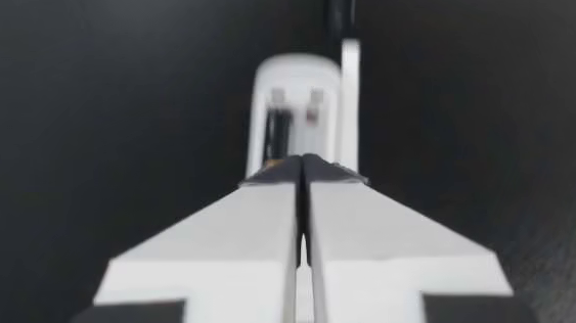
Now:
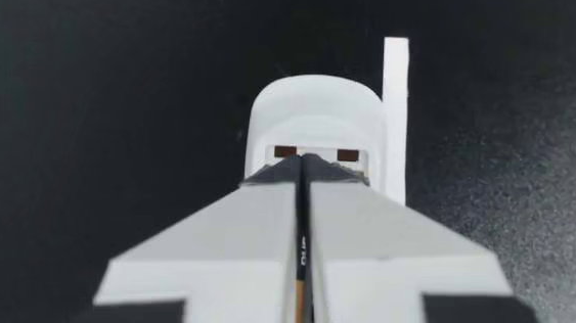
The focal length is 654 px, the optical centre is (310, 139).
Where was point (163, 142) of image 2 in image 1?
[198, 97]
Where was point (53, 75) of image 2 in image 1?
[127, 59]
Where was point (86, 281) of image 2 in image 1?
[144, 179]
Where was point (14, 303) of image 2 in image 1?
[95, 193]
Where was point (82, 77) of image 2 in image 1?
[146, 60]
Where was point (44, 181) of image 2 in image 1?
[118, 120]
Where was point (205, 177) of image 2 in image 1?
[225, 116]
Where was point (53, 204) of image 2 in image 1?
[124, 134]
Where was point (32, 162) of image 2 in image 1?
[111, 109]
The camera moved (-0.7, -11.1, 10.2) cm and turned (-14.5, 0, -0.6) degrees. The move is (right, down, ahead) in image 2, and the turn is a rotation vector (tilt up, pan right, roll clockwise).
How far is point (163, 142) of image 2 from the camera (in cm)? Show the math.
Match in image 1: (198, 97)
Lens distortion: small
With the camera's turn undone = (198, 97) rotated by (14.5, 0, 0.6) degrees = (194, -77)
Shift in y = -77 - 142 = -219 px
Pixels from centre = -77 - 139 = -216 px
Depth = (focal length · move down - pixels from centre · move ahead) / shift = (654 · (-11.1) - (-216) · 10.2) / (-219) = (-7259.4 - (-2203.2)) / (-219) = -5056.2 / (-219) = 23.1 cm
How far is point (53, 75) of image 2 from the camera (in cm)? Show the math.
Match in image 1: (127, 59)
Lens distortion: small
With the camera's turn undone = (127, 59) rotated by (14.5, 0, 0.6) degrees = (117, -120)
Shift in y = -120 - 75 = -195 px
Pixels from centre = -120 - 139 = -259 px
Depth = (focal length · move down - pixels from centre · move ahead) / shift = (654 · (-11.1) - (-259) · 10.2) / (-195) = (-7259.4 - (-2641.8)) / (-195) = -4617.6 / (-195) = 23.7 cm
